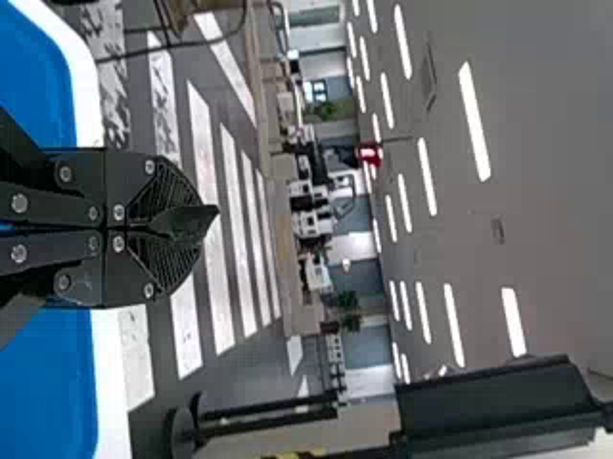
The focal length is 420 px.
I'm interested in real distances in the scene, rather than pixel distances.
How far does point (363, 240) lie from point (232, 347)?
728.4cm

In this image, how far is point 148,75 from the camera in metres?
2.65

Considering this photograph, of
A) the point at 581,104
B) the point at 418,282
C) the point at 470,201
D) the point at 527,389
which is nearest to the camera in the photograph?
the point at 527,389

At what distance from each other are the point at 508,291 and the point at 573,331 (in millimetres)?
1061

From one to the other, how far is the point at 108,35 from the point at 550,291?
356.0cm

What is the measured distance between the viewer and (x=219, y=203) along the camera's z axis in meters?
3.76

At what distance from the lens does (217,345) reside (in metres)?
3.10

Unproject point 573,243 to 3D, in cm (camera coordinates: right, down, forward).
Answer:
(187.6, 10.1, 279.0)

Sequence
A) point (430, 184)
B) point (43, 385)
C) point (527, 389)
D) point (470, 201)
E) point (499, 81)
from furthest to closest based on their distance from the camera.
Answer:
1. point (430, 184)
2. point (470, 201)
3. point (499, 81)
4. point (527, 389)
5. point (43, 385)

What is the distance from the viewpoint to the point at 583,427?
1.39m

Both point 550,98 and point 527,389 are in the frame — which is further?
point 550,98

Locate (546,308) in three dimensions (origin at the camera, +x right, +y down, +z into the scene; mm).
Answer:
(1995, 661, 3315)

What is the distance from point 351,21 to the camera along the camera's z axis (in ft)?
32.30

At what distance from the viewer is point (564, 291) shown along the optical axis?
3.01 meters

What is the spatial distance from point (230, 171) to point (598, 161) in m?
3.25

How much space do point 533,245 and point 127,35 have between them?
338.4 centimetres

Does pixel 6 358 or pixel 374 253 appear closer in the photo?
pixel 6 358

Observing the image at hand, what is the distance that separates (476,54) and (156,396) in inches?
154.71

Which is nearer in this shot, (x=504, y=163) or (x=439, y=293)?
(x=504, y=163)

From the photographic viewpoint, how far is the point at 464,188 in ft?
15.89

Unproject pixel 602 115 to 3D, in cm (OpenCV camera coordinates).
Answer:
(173.6, -67.0, 231.1)

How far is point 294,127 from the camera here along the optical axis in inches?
316.40

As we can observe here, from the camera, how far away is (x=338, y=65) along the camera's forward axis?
10.20 m
